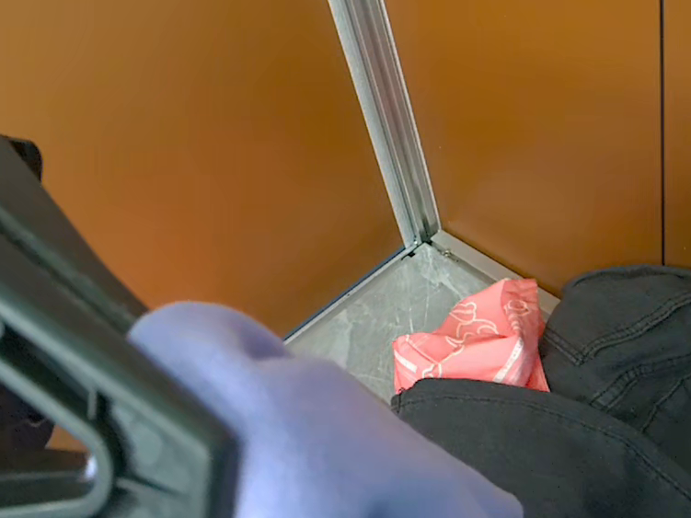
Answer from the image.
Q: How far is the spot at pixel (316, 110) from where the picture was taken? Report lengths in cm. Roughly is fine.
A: 71
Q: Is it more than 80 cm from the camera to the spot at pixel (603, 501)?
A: no
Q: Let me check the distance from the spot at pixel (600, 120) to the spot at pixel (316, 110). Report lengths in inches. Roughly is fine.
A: 13
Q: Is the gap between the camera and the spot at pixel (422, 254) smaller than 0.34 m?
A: no
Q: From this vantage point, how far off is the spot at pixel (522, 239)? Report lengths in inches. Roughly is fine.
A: 28
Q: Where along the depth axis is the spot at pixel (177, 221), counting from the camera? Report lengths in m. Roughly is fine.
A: 0.67
